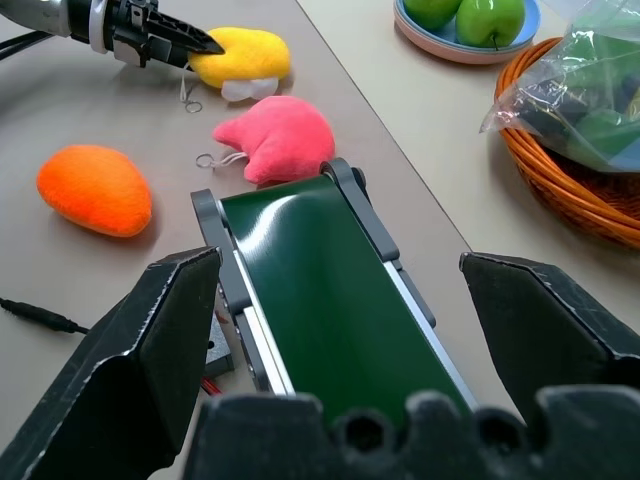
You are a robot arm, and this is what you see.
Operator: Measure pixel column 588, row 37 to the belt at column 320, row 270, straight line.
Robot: 29.7 centimeters
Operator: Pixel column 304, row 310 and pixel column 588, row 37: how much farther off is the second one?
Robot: 8.7 centimeters
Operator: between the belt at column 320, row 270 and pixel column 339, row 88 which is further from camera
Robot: Pixel column 339, row 88
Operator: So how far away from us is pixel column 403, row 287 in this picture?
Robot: 24.9 centimeters
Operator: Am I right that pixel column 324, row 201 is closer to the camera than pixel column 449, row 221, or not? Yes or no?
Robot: Yes
